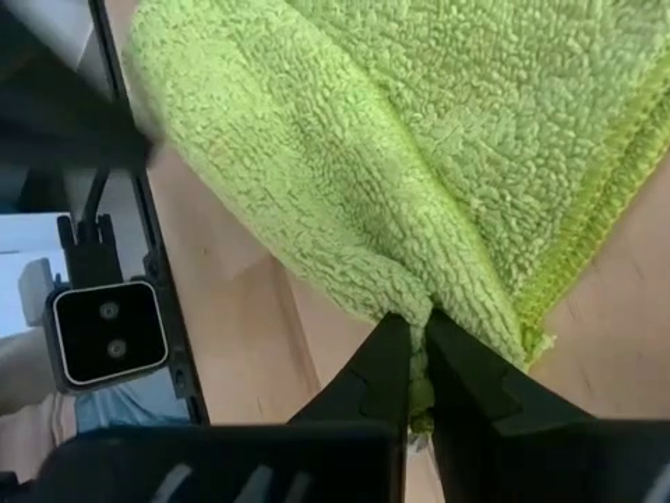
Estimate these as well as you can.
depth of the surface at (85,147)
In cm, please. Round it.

10 centimetres

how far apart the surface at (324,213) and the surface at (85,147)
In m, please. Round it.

0.06 metres

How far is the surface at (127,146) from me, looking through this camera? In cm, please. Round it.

11 centimetres

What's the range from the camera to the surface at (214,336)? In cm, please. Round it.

21 centimetres

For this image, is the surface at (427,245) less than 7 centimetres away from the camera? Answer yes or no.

no

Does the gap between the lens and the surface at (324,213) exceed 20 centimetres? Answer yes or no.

no

